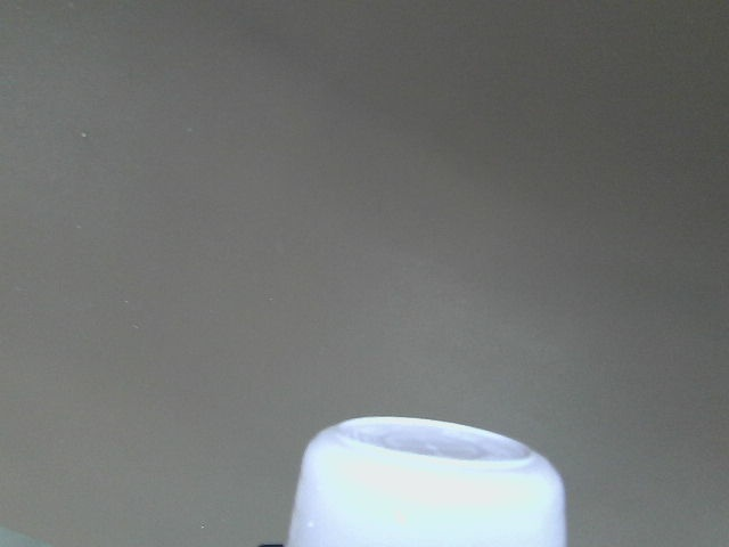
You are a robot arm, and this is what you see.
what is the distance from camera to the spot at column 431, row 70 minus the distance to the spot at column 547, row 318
approximately -7.7 centimetres
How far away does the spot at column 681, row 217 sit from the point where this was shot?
approximately 27.4 centimetres
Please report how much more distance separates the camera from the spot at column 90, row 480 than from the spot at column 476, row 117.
approximately 31.4 centimetres
